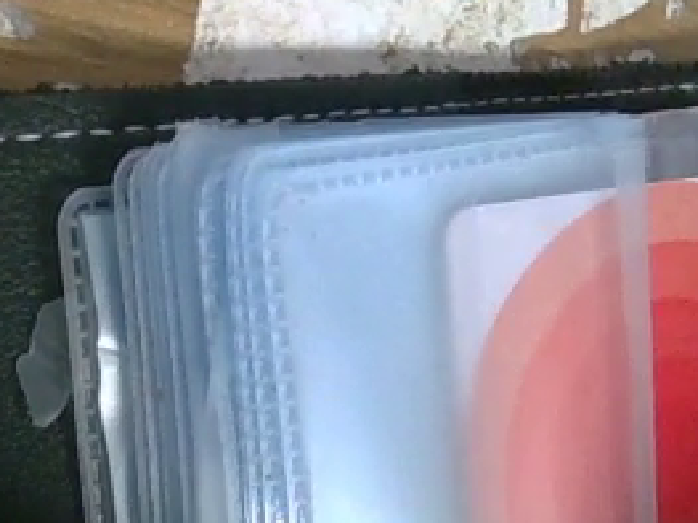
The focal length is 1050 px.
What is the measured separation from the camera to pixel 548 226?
0.321ft

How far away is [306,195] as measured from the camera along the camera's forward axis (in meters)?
0.083

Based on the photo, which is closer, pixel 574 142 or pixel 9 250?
pixel 9 250

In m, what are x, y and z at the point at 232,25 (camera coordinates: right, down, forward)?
(-0.011, -0.021, 0.097)

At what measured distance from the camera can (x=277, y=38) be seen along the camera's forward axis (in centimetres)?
10.0

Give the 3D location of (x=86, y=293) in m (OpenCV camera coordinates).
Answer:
(-0.021, 0.002, 0.082)

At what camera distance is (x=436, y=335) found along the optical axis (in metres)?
0.091

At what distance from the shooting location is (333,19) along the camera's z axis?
0.104 metres

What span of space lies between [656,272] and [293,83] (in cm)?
4.1

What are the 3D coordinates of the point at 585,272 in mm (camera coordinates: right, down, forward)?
(22, 1, 101)

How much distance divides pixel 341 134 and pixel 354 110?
0.014m

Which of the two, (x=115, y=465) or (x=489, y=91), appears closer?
(x=115, y=465)

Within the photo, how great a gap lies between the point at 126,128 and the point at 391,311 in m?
0.026

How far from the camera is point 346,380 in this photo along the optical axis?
0.086 m

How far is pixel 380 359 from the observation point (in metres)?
0.088

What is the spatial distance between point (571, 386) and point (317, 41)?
4.1 cm

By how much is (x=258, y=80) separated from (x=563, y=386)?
4.0 cm

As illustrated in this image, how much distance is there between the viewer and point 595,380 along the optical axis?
103 millimetres

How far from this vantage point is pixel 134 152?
8.4 cm

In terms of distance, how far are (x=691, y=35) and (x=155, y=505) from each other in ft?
0.313
